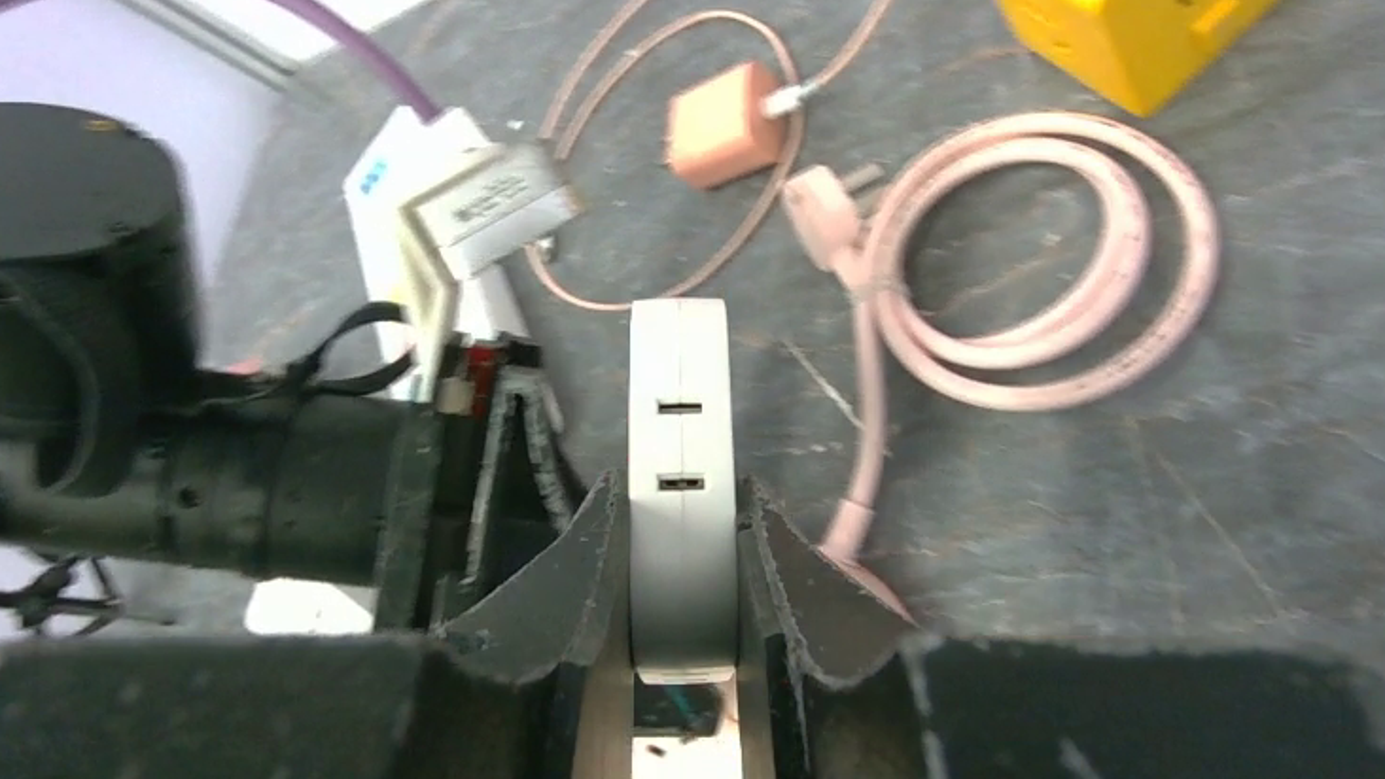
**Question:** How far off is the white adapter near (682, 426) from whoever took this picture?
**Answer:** 12.9 cm.

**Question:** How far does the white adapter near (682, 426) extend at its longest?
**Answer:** 6.2 cm.

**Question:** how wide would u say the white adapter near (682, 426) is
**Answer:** 1.6 cm.

